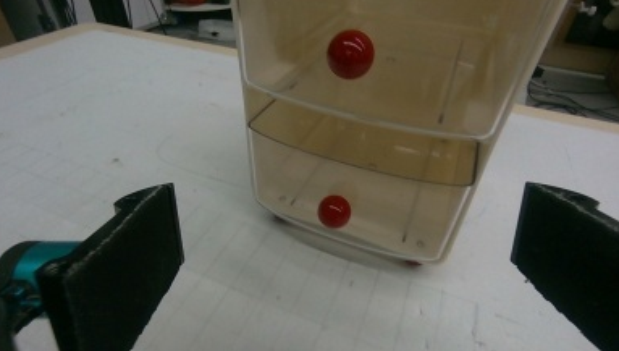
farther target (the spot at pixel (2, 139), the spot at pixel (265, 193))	spot at pixel (2, 139)
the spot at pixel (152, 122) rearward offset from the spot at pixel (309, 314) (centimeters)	15.1
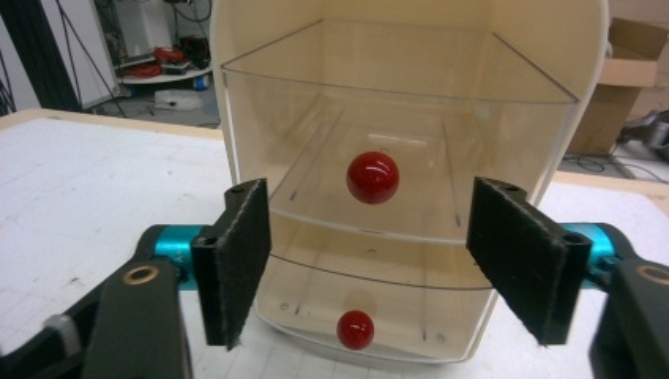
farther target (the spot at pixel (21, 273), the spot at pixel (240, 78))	spot at pixel (21, 273)
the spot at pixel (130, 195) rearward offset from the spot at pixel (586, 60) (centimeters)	22.5
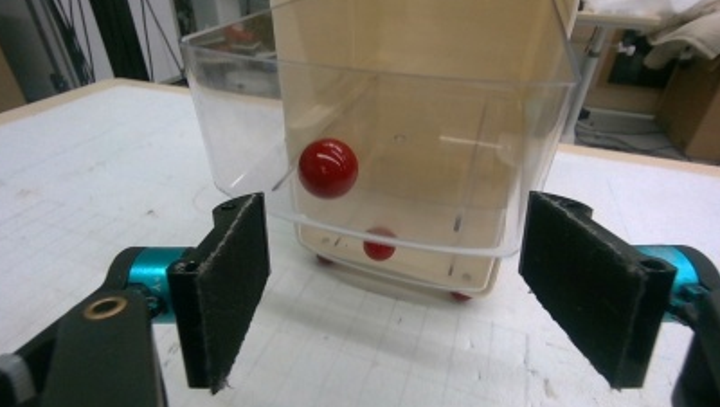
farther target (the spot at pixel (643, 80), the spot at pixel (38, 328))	spot at pixel (643, 80)
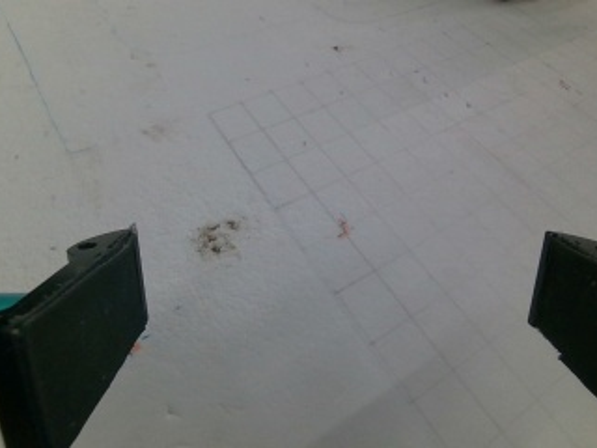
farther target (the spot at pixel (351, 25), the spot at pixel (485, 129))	spot at pixel (351, 25)
